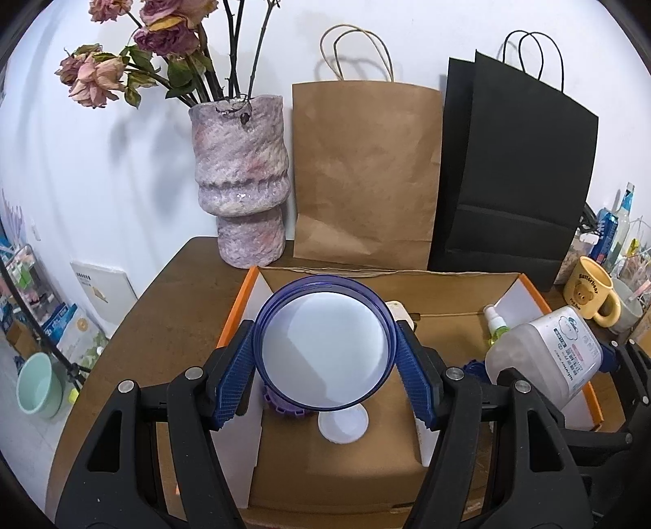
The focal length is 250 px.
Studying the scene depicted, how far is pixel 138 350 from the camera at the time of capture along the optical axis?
0.226 m

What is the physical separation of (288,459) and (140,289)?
27.77 inches

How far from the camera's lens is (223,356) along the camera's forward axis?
86 millimetres

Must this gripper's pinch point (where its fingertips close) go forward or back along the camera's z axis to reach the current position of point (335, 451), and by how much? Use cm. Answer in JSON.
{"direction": "forward", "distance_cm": 2.9}

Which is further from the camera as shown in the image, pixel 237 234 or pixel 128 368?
pixel 237 234

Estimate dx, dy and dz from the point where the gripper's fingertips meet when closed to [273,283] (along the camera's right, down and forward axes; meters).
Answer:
(-0.054, -0.007, 0.135)

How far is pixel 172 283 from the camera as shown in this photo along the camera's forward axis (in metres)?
0.330

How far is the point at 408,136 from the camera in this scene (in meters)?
0.279

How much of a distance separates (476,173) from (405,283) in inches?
6.32

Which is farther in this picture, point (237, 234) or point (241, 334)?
point (237, 234)

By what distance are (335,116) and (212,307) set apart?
0.293 metres

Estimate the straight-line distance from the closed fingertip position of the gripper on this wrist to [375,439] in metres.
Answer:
0.132

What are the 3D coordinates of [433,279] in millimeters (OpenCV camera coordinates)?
(120, 24, 255)

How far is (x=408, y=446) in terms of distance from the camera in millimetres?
159

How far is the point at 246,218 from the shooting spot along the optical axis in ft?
1.048

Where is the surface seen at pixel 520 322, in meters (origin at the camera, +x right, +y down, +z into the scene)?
(0.237, 0.078, 0.225)

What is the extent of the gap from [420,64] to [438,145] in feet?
0.440

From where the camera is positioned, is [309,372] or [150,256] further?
[150,256]

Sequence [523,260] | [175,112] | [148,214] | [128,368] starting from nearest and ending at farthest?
[128,368] → [523,260] → [175,112] → [148,214]

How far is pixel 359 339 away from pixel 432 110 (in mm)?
297

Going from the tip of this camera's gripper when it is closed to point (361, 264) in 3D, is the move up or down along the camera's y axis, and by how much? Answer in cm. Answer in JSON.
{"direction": "up", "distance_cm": 2.5}

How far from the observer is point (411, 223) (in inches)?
12.99

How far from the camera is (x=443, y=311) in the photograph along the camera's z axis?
283 millimetres

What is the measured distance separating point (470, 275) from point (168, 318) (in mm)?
373

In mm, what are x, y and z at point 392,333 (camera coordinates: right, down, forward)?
(33, 36, 114)

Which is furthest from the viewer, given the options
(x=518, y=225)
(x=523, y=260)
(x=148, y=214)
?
(x=148, y=214)

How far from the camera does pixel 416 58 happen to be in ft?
0.845
